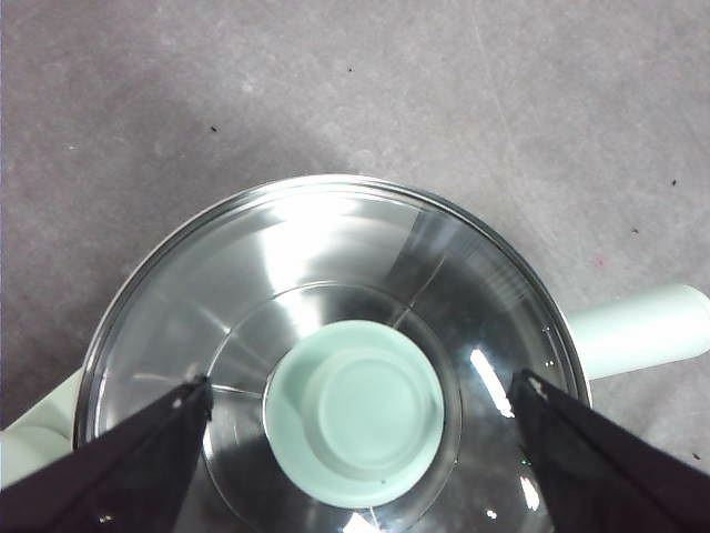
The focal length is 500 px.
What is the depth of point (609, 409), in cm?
32.0
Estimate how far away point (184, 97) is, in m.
0.335
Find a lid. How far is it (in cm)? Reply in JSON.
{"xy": [292, 258], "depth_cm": 18.2}
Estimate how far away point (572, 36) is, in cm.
39.2
